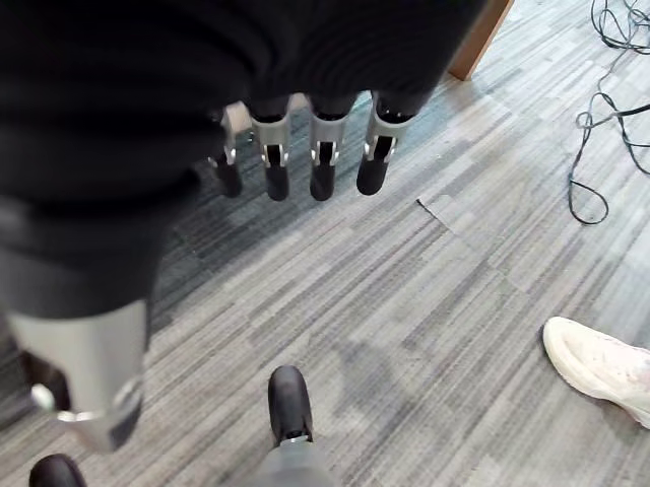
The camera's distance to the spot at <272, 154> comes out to 16.9cm.
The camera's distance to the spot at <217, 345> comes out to 57.4cm.
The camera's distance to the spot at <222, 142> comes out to 7.2cm.
